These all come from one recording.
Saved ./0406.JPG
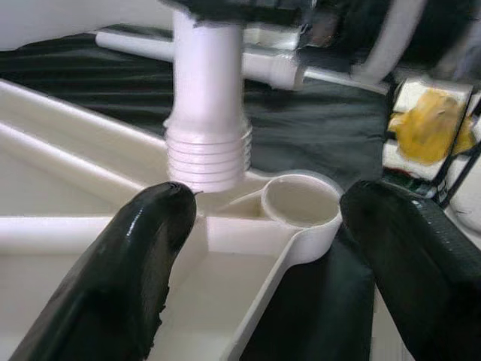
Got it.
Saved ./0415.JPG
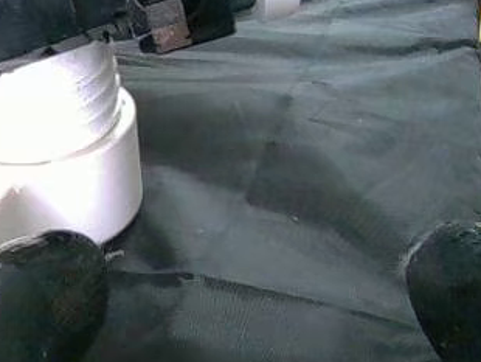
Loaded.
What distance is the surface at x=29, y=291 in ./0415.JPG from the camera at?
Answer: The camera is 7.4 cm from the surface at x=29, y=291 in ./0415.JPG.
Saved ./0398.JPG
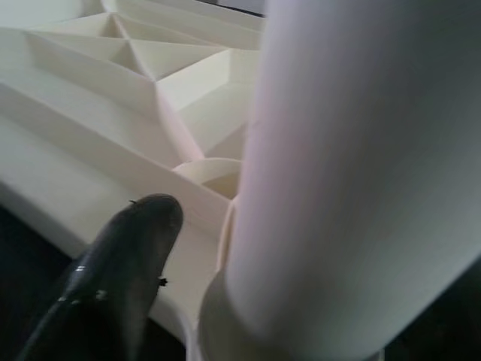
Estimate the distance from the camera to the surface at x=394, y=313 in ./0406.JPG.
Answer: Somewhere near 7.5 cm.
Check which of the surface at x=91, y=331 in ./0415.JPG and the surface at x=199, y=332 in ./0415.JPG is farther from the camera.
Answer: The surface at x=199, y=332 in ./0415.JPG, it's more distant.
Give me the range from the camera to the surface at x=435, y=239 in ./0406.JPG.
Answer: Maybe 6.4 cm.
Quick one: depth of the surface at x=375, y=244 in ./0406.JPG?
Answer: Estimated at 8.3 cm.
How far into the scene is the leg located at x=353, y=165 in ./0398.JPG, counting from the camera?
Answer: 4.6 cm, roughly.
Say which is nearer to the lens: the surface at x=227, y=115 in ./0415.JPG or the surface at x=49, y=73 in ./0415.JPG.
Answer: That would be the surface at x=49, y=73 in ./0415.JPG.
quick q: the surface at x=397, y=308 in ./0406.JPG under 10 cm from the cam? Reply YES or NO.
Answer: YES.
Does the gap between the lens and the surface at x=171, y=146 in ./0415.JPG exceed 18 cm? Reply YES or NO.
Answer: YES.
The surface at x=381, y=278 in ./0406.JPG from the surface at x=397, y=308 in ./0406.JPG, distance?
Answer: About 0.9 cm.
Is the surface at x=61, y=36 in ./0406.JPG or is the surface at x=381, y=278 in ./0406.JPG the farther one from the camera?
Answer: I'd go with the surface at x=61, y=36 in ./0406.JPG.
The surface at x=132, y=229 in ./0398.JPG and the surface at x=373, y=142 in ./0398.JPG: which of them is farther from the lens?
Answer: The surface at x=132, y=229 in ./0398.JPG is farther.
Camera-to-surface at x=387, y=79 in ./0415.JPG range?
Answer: Maybe 26.9 cm.
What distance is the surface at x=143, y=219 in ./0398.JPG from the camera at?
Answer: That's 7.3 cm.
